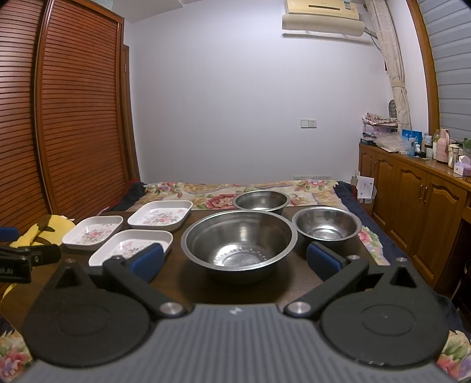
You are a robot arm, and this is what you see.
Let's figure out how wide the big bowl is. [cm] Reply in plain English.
Roughly 16 centimeters.
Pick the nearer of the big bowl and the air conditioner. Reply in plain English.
Closer: the big bowl
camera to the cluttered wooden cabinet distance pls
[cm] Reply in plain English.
It's roughly 109 centimeters from the lens.
